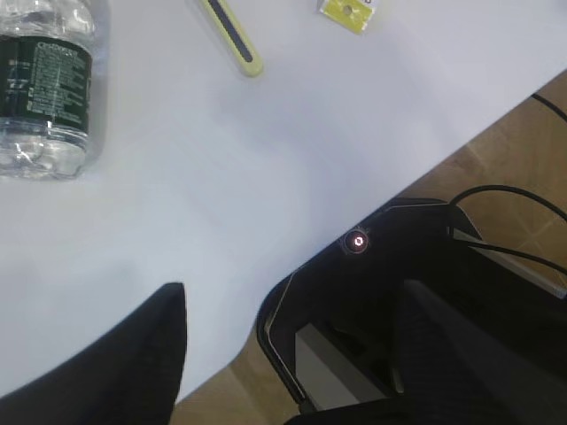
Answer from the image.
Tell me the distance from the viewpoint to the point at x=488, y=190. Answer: 117 centimetres
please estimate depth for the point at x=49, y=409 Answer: 6 centimetres
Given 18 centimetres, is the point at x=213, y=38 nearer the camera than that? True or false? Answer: false
